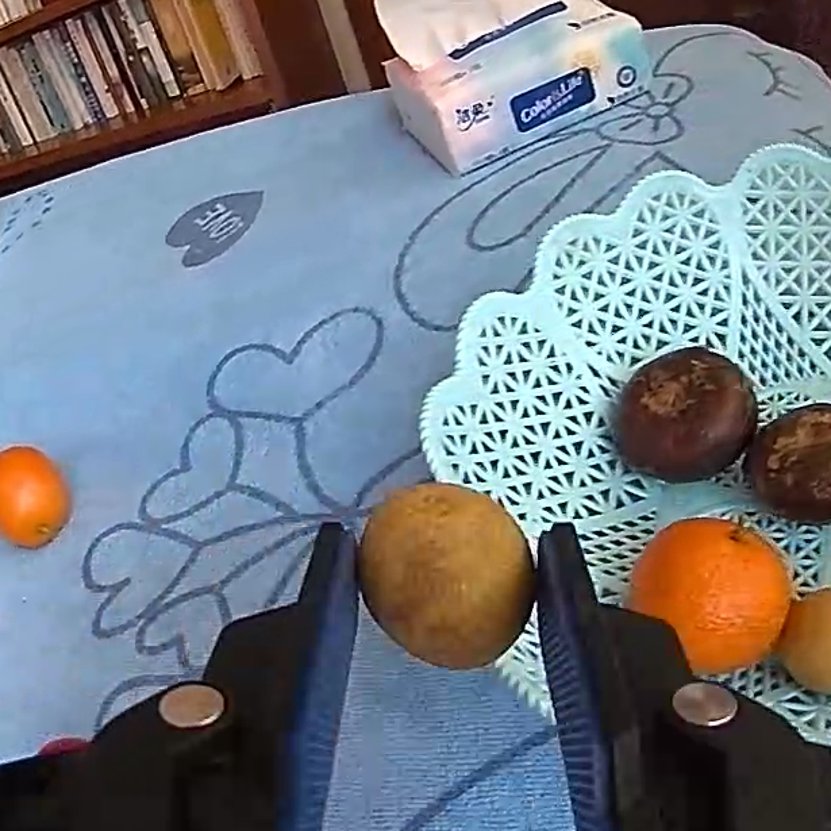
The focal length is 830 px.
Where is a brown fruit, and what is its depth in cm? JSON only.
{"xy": [685, 416], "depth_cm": 22.3}
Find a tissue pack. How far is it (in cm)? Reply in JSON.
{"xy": [504, 45], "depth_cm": 41.8}
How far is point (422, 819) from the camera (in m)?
0.180
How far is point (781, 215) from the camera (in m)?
0.263
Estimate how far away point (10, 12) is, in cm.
131.8
